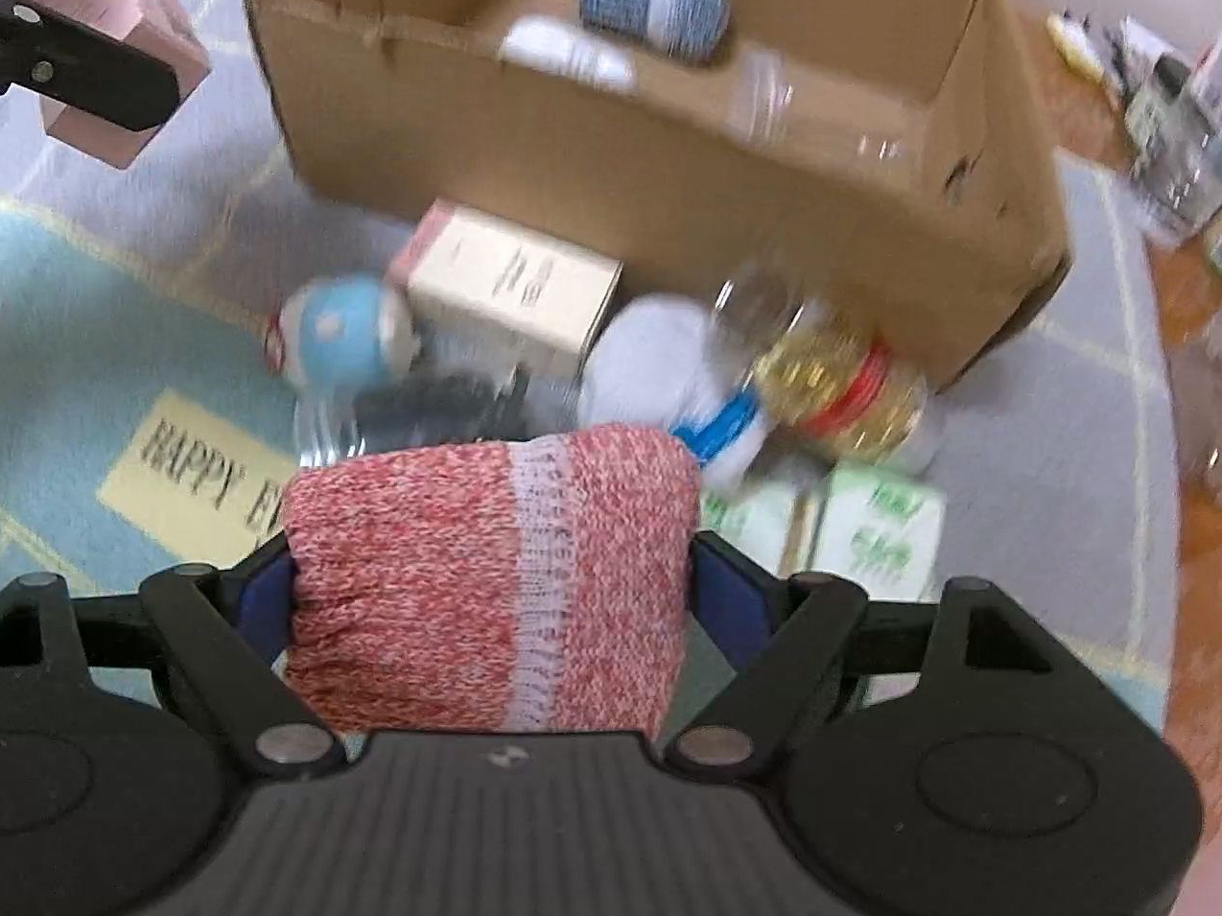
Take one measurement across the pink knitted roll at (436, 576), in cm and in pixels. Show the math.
Real size ~ 6.7 cm
Edge pixels: (297, 574), (686, 581)
Apparent size = sqrt((686 - 297)**2 + (581 - 574)**2) = 389 px
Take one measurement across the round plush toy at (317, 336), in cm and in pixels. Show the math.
Real size ~ 5.1 cm
Edge pixels: (265, 342), (411, 327)
Apparent size = sqrt((411 - 265)**2 + (342 - 327)**2) = 147 px
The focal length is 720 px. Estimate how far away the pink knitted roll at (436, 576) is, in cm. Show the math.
Distance from the camera = focal length * real size / apparent size = 720 * 6.7 / 389 = 12.4 cm
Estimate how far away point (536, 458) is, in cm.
12.2
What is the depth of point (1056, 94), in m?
0.38
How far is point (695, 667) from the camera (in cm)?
20.2
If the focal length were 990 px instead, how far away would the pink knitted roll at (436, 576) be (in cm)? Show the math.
Distance from the camera = focal length * real size / apparent size = 990 * 6.7 / 389 = 17.1 cm
